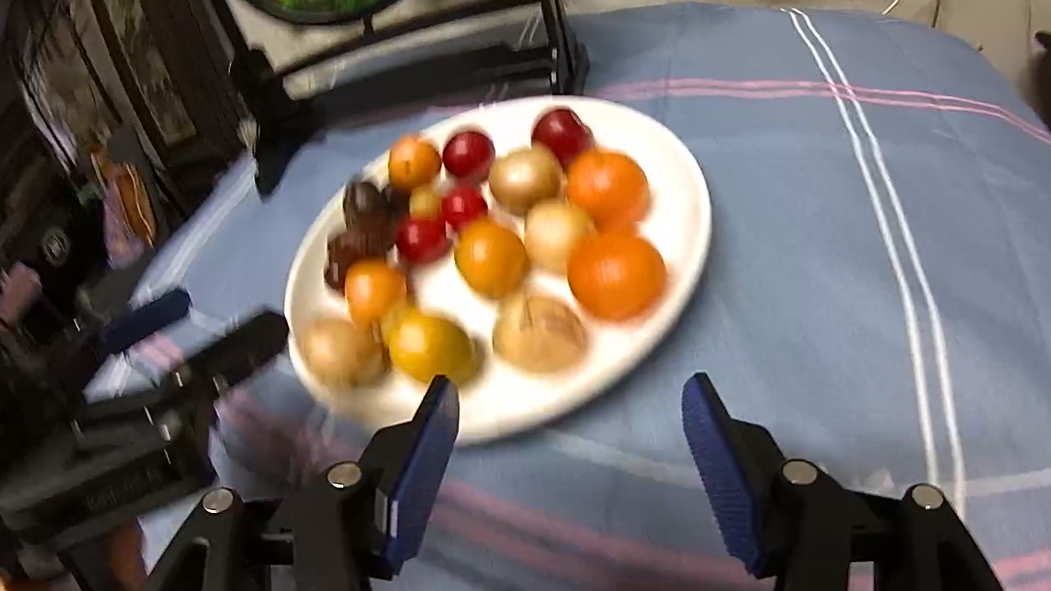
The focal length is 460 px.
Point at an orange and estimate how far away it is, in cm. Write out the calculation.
Pixel: (615, 269)
Edge pixels: (575, 297), (657, 252)
Apparent size = √((657 - 575)² + (297 - 252)²) = 94 px
True size ≈ 4.2 cm
Distance from the camera = focal length · true size / apparent size = 460 · 4.2 / 94 = 20.6 cm
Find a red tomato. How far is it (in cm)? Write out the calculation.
Pixel: (423, 239)
Edge pixels: (422, 218), (423, 263)
Apparent size = √((423 - 422)² + (263 - 218)²) = 45 px
True size ≈ 2.7 cm
Distance from the camera = focal length · true size / apparent size = 460 · 2.7 / 45 = 27.6 cm
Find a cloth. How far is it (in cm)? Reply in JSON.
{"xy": [918, 296], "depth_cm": 18.3}
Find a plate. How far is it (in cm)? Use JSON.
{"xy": [393, 398], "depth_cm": 21.2}
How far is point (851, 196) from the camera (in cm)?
23.2
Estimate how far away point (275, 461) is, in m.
0.205
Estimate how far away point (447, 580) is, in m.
0.157
